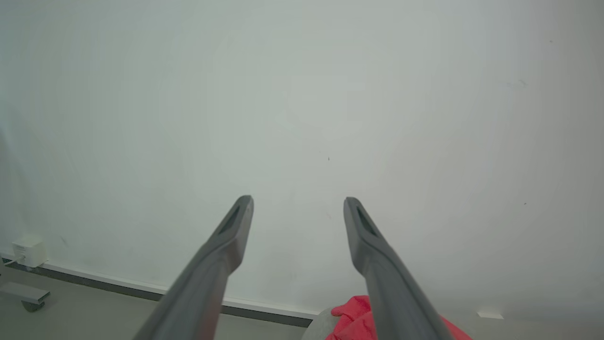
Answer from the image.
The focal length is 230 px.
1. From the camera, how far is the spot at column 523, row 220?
Its depth is about 60.9 centimeters.
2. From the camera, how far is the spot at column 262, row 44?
Its depth is about 54.9 centimeters.
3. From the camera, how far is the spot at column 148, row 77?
Its depth is about 59.5 centimeters.
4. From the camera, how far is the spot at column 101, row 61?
Its depth is about 59.2 centimeters.
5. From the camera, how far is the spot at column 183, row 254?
Its depth is about 75.0 centimeters.
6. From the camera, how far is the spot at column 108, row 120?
Its depth is about 64.0 centimeters.
